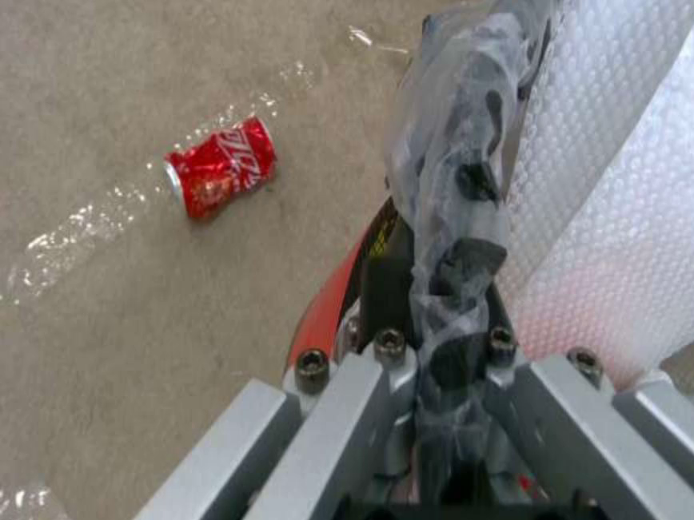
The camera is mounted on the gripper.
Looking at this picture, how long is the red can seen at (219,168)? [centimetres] 12.0 cm
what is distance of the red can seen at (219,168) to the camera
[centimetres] 47.0 cm
